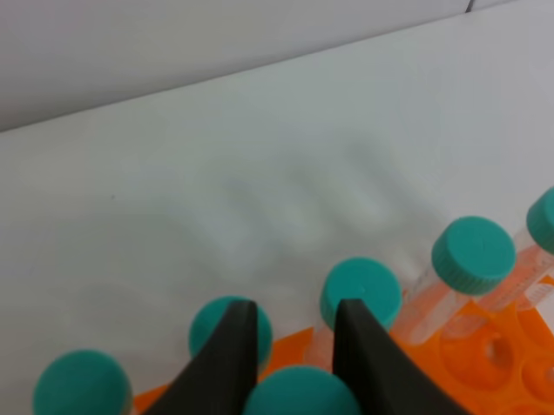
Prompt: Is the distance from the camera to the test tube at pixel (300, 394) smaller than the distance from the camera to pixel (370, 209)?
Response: Yes.

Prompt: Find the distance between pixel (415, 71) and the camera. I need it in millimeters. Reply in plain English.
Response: Pixel (415, 71) sits 428 millimeters from the camera.

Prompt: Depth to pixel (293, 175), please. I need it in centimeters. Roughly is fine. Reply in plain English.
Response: Pixel (293, 175) is at a depth of 36 centimeters.

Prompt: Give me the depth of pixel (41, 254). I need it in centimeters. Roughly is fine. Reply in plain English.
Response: Pixel (41, 254) appears at a camera distance of 31 centimeters.

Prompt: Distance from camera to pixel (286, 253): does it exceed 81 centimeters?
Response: No.

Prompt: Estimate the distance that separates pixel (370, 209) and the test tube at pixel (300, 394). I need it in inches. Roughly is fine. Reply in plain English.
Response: The vector from pixel (370, 209) to the test tube at pixel (300, 394) has a length of 10 inches.

